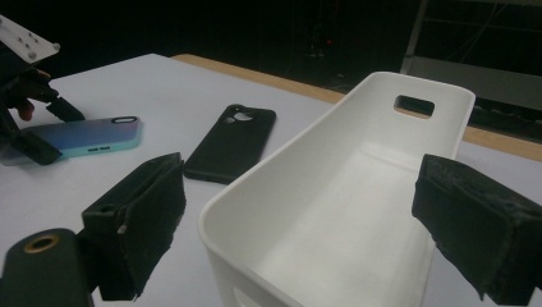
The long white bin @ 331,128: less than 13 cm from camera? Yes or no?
No.
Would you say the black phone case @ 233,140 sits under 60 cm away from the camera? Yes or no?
Yes.
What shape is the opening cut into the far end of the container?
A rounded rectangle
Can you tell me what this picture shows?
A robot's gripper fingers reach over a table holding a long white bin, a black phone case and a blue-toned case that another gripper is touching.
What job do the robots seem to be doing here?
They seem to be picking up phone cases, probably to put them in the white bin.
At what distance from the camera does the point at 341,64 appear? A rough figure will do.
213 cm.
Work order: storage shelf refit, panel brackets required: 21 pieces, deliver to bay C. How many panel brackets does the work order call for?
The work order calls for 21 pieces.
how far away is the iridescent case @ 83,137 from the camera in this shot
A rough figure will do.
34 cm.
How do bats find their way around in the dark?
Many bats use echolocation, making high-pitched calls and listening for the echoes.
